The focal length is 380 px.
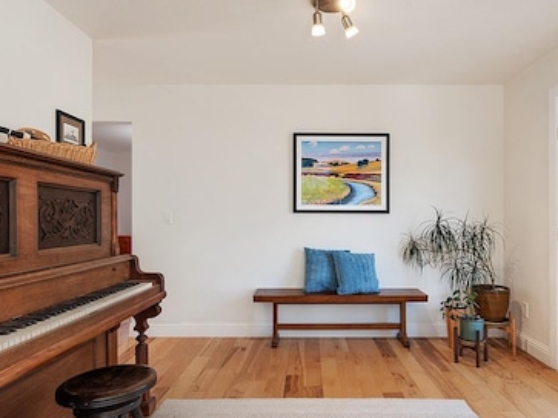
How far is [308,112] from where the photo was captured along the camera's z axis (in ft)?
12.1

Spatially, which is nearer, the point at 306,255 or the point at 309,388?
the point at 309,388

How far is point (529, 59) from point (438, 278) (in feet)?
6.74

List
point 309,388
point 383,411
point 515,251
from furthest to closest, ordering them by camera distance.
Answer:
1. point 515,251
2. point 309,388
3. point 383,411

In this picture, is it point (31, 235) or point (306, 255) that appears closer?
point (31, 235)

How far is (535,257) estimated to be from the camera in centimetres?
285

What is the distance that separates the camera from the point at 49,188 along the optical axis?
1844 millimetres

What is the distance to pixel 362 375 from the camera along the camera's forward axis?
266cm

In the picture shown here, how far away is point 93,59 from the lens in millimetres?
3367

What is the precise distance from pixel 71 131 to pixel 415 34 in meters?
2.37

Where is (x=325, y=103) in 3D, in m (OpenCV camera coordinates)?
(0.48, -1.00, 3.68)

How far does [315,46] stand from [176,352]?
107 inches

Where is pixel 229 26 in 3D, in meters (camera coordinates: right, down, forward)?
(-0.29, -1.21, 2.70)

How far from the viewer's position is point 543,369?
8.36 feet

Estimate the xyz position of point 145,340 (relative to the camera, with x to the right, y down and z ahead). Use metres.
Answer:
(-0.76, 0.79, 2.39)

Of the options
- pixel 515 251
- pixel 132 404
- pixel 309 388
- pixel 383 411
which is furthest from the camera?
pixel 515 251

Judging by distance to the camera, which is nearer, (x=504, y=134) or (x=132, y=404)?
(x=132, y=404)

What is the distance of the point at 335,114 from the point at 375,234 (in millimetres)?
1217

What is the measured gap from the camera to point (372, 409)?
2148 millimetres

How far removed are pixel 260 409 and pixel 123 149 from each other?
5.79 meters

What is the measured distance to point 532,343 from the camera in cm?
283

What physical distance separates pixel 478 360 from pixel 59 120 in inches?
131

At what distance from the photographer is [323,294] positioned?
11.0ft
